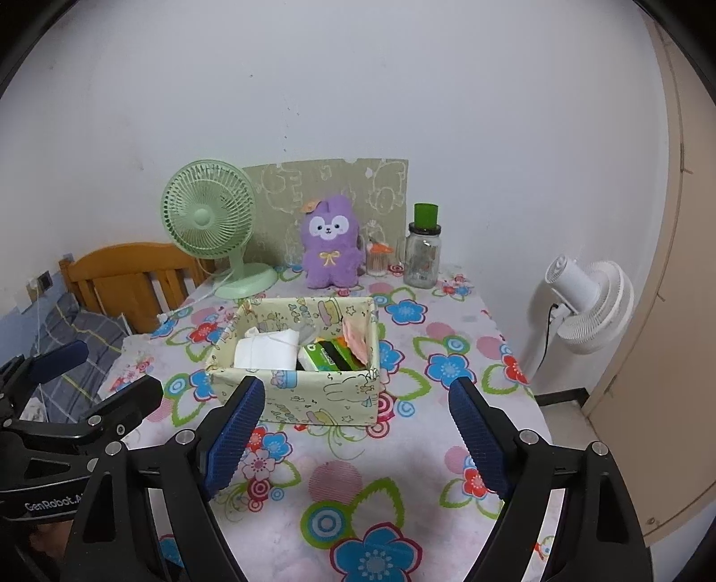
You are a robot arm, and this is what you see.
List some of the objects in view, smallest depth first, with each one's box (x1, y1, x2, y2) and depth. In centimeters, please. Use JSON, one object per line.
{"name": "patterned storage box", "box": [206, 297, 380, 426], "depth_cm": 28.1}
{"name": "green packet", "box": [298, 338, 365, 372], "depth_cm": 32.7}
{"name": "green desk fan", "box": [161, 160, 277, 299], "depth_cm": 45.0}
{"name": "glass jar", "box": [403, 223, 442, 289], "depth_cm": 57.1}
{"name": "purple plush toy", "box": [301, 194, 364, 289], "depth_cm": 59.8}

